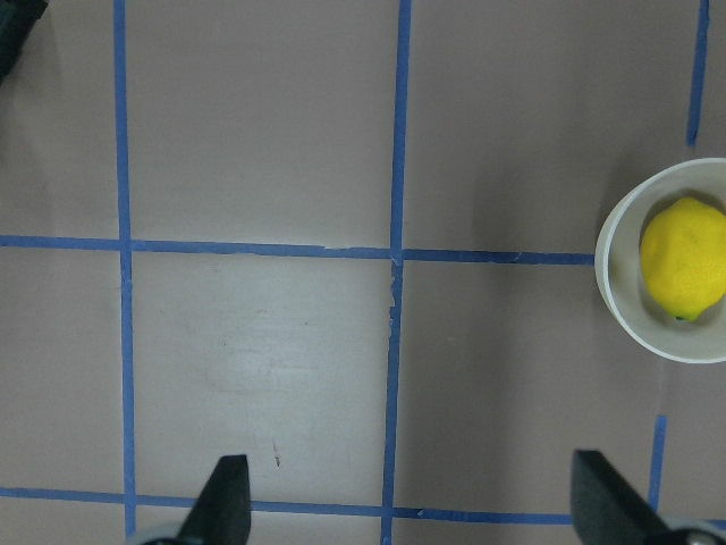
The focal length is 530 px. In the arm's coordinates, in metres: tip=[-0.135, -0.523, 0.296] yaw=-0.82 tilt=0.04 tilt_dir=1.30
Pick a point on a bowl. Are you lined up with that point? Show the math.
Bowl: pixel (697, 341)
Where the gripper would land: (391, 313)
Error right in the picture: about 0.242 m
Error up in the picture: about -0.021 m
Picture right, in the arm's axes = (cos(yaw), sin(yaw)) = (cos(-0.82), sin(-0.82)) = (0.682, -0.731)
Picture up, in the arm's axes = (-sin(yaw), cos(yaw)) = (0.731, 0.682)
Move = error right * picture right + error up * picture up = 0.242 * (0.682, -0.731) + (-0.021) * (0.731, 0.682) = (0.150, -0.191) m
Target = tip + move = (-0.135, -0.523) + (0.150, -0.191) = (0.015, -0.714) m
Distance to move = sqrt(0.150^2 + (-0.191)^2) = 0.243 m
Lined up (within 0.02 m)? 0.243 >= 0.02, so no
